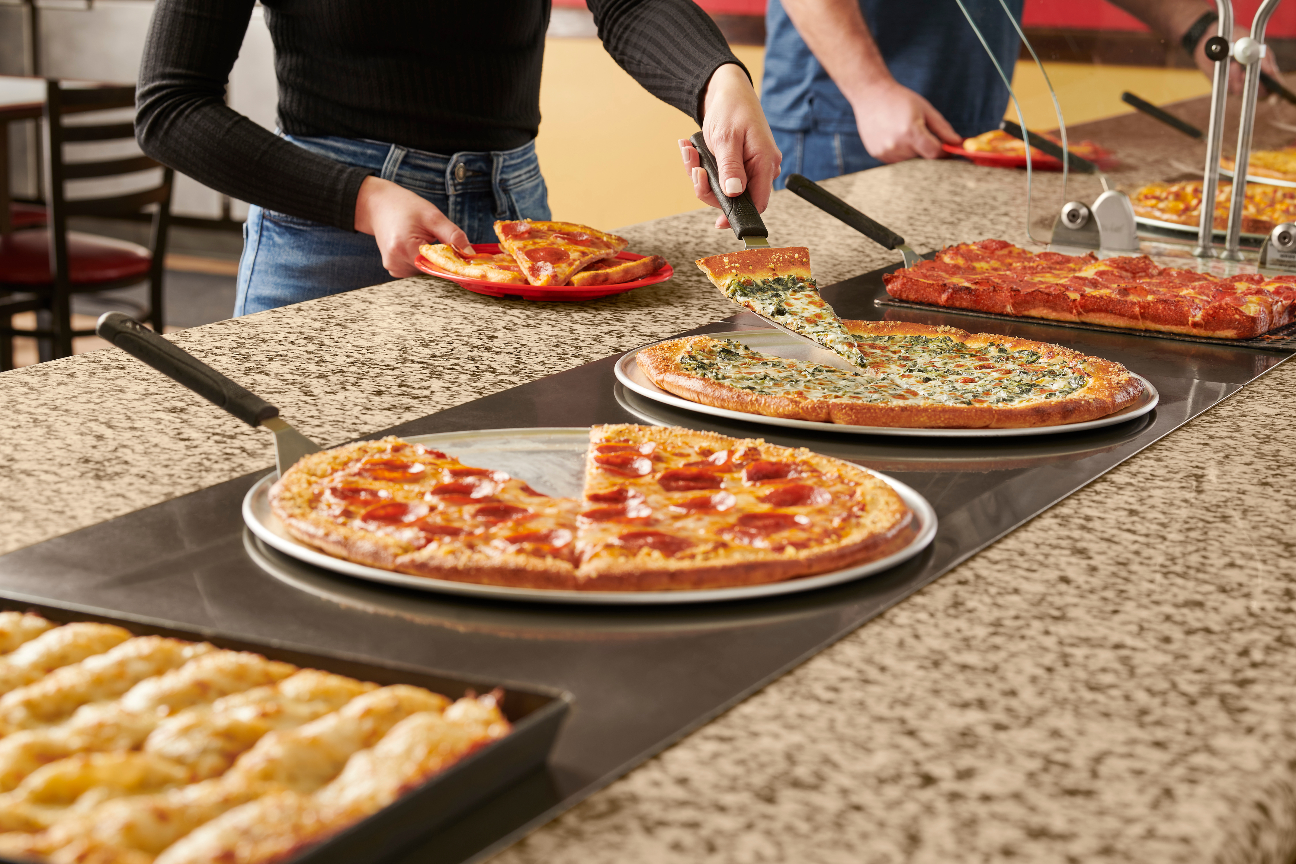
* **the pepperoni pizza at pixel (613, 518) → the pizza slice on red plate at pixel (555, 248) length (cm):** 56.3
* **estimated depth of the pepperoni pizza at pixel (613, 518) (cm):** 112.5
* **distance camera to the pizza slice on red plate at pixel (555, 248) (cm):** 164.9
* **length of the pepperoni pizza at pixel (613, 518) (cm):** 35.0
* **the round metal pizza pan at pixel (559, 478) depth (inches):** 47.1
